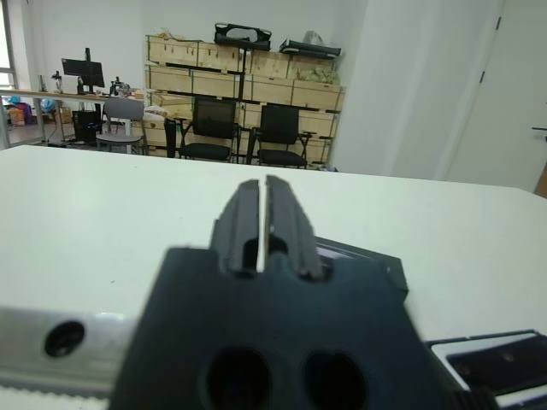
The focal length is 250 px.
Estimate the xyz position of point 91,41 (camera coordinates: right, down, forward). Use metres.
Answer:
(-2.253, -2.222, 3.345)

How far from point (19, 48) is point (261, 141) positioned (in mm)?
3778

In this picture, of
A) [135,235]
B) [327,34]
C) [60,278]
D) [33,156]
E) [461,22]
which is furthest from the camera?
[327,34]

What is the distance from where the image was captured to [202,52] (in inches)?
107.69

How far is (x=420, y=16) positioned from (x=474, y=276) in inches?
118.58

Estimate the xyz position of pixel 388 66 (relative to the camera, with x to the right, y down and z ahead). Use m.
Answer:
(1.280, -1.383, 2.475)

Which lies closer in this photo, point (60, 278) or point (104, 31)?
point (60, 278)

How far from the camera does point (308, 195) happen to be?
0.478m

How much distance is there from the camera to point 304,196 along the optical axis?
1.542 feet

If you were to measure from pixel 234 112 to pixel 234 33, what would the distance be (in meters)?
0.987

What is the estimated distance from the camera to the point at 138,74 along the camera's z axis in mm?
3458

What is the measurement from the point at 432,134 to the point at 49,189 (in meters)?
3.100

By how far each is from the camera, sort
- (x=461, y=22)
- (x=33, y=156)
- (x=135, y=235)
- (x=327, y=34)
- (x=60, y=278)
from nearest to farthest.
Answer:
(x=60, y=278)
(x=135, y=235)
(x=33, y=156)
(x=461, y=22)
(x=327, y=34)

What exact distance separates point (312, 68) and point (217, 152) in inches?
62.50

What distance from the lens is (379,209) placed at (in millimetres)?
443

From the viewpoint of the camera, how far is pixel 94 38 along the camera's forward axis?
3.329m

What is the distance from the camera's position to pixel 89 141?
3246 millimetres

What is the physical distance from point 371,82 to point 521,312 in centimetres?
282.8

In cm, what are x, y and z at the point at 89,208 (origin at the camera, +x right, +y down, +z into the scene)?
(-22.2, 0.3, 33.1)

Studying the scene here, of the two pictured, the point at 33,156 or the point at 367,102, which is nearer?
the point at 33,156

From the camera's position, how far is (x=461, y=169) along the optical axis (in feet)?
7.886

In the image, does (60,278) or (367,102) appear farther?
(367,102)

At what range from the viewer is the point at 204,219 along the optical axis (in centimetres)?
34.3
